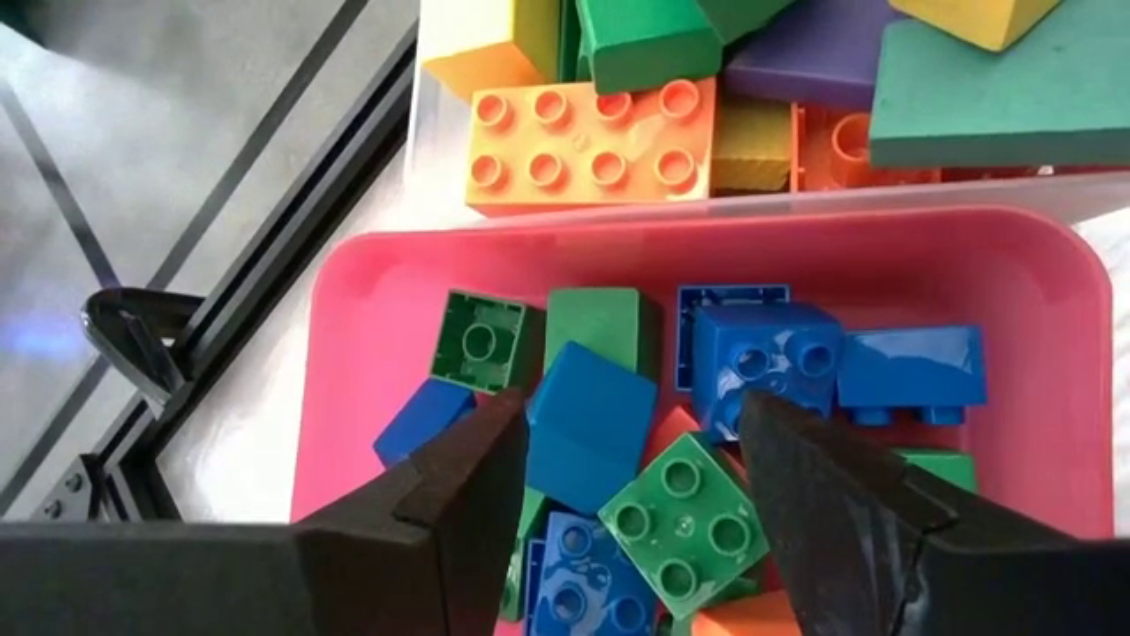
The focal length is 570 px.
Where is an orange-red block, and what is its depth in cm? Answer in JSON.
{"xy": [574, 149], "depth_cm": 14.2}
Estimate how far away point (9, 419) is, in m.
1.956
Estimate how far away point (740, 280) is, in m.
0.159
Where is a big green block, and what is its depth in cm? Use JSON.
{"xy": [680, 520], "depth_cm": 13.6}
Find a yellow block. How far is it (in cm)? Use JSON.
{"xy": [488, 37], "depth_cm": 14.8}
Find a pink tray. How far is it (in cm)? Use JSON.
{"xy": [991, 267], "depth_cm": 12.3}
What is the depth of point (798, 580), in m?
0.082
